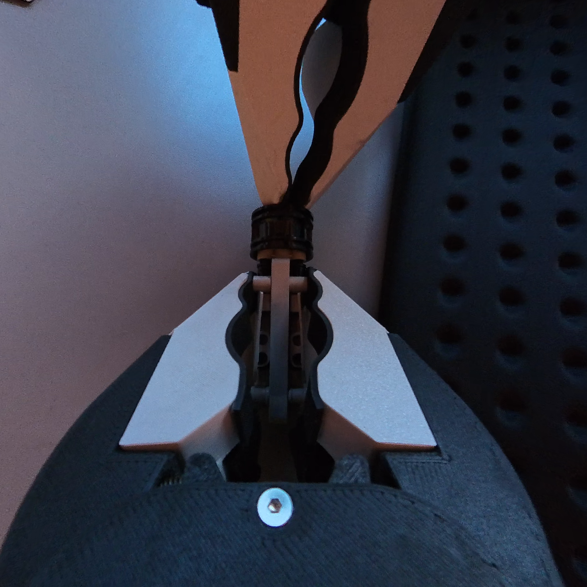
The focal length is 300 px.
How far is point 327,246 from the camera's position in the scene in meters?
0.16

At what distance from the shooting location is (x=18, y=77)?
202 mm

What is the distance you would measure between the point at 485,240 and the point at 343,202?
0.07m

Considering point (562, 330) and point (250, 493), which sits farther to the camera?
point (562, 330)

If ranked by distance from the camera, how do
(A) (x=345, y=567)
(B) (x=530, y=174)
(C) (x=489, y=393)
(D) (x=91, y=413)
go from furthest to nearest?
(B) (x=530, y=174), (C) (x=489, y=393), (D) (x=91, y=413), (A) (x=345, y=567)

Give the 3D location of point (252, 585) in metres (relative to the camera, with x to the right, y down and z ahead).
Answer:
(-0.006, 0.041, 0.041)

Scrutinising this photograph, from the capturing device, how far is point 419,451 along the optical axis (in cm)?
6.3

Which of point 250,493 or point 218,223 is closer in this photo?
point 250,493

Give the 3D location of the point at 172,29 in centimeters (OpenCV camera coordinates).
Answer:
(-8.7, -18.8, 21.3)

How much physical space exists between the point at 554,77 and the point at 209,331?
0.739 feet

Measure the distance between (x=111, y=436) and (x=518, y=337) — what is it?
0.480 ft

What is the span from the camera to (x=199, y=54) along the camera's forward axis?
0.675ft

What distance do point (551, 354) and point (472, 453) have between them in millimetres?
90

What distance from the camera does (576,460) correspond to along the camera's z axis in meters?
0.11

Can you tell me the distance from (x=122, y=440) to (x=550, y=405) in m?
0.15

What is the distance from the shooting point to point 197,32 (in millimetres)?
212

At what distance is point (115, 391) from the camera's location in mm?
74

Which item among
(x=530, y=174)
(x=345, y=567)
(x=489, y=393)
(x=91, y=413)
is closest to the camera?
(x=345, y=567)

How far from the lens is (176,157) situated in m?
0.18

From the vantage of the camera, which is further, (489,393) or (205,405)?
(489,393)

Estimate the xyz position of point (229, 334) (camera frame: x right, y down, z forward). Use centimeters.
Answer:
(-2.1, 1.3, 9.3)

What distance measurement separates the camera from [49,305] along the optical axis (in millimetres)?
153

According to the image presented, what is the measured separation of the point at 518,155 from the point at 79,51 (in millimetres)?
287
